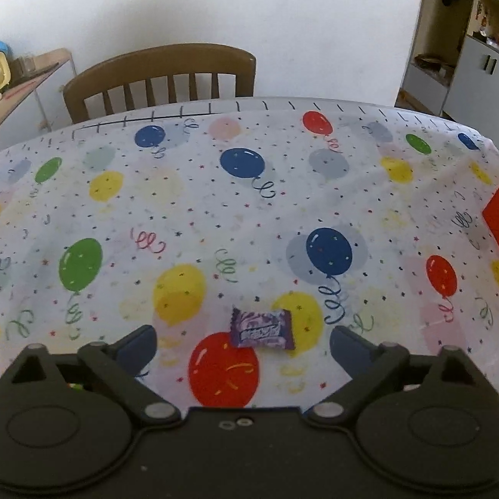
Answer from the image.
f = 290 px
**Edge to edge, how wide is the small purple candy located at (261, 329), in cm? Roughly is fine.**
about 2 cm

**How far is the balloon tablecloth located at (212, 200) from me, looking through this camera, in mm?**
about 249 mm

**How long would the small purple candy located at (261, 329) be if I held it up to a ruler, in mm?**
about 40 mm

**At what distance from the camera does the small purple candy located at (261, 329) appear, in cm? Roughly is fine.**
about 17 cm

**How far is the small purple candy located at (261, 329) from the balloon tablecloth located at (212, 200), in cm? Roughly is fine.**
about 13 cm

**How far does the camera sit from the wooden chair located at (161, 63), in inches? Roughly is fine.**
about 20 in

